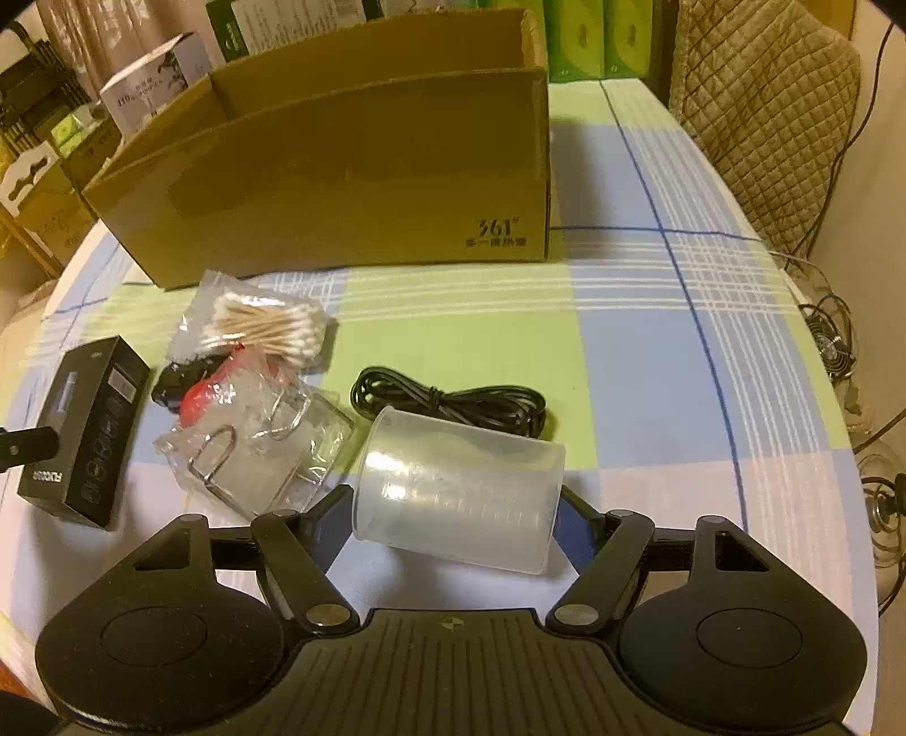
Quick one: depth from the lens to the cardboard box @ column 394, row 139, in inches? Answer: ~7.3 in.
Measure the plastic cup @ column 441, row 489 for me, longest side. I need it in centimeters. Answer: ~6.2 cm.
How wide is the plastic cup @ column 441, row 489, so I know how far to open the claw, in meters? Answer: ~0.044 m.
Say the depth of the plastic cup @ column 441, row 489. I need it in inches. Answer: ~5.0 in.
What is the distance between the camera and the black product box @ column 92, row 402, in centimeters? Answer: ~20.2 cm.
